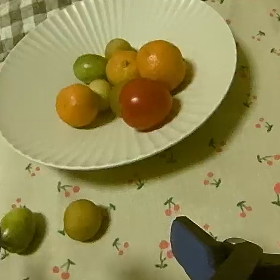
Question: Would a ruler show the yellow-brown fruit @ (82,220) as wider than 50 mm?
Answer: No.

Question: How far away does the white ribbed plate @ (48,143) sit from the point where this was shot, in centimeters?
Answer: About 27.2 cm.

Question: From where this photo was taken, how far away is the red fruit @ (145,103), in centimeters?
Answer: That's 24.1 cm.

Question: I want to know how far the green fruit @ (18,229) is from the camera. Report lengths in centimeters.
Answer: About 24.9 cm from the camera.

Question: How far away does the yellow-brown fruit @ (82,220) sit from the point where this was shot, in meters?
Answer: Somewhere near 0.237 m.

